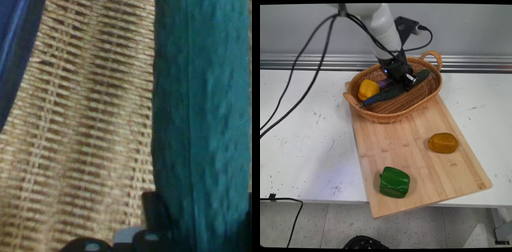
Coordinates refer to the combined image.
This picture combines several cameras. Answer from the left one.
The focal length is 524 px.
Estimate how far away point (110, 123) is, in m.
0.296
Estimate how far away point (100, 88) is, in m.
0.297
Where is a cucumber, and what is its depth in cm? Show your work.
Position in the image: (201, 101)
Endpoints: (153, 110), (249, 110)
Size in the image = 249 − 153 = 96 px
Physical size ≈ 3.0 cm
Depth = focal length × physical size / size in the image = 524 × 3.0 / 96 = 16.4 cm
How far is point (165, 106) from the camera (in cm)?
16.2
